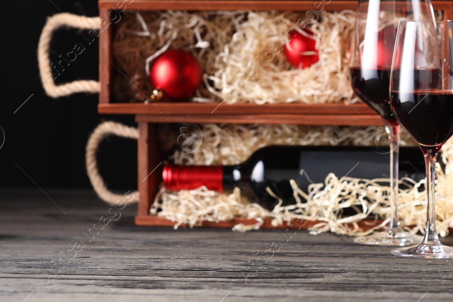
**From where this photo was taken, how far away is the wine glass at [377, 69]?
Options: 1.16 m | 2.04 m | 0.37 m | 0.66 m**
1.16 m

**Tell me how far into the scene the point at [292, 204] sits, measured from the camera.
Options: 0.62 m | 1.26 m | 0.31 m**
1.26 m

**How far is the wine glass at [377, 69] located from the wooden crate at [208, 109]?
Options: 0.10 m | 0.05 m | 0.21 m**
0.21 m

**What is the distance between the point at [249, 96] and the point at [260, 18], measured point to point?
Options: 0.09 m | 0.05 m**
0.09 m

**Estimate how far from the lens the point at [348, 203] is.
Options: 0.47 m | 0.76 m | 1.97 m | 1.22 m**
1.22 m

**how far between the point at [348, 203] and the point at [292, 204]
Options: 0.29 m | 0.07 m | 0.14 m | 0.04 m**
0.07 m

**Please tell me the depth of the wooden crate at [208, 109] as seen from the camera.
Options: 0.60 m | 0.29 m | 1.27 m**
1.27 m

